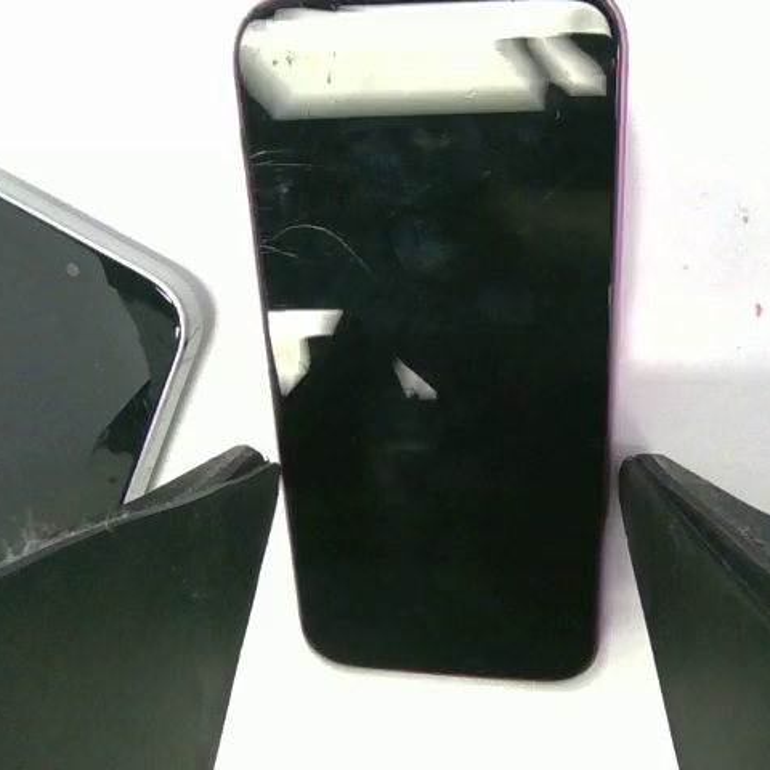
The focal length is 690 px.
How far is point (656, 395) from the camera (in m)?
0.144
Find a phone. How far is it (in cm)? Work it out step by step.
Location: (429, 111)
Endpoints: (268, 340), (610, 340)
Apparent span = 610 - 268 = 342 px
Real span ≈ 6.7 cm
Depth = focal length * real span / apparent span = 690 * 6.7 / 342 = 13.5 cm
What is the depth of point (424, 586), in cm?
15.3
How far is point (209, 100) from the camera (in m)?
0.138
